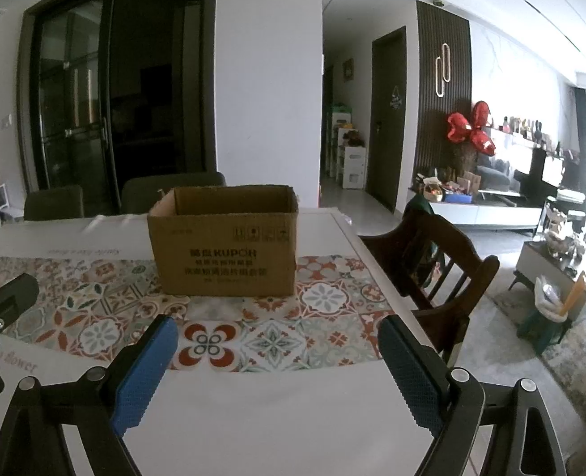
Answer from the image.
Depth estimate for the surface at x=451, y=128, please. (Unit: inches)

About 86 in.

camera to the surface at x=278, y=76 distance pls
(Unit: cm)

About 133 cm.

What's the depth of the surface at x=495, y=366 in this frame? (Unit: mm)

About 1069 mm.

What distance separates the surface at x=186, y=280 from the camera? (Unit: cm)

About 43 cm.

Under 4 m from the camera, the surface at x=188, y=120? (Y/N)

Y.

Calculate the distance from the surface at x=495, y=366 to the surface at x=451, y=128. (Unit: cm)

About 211 cm.

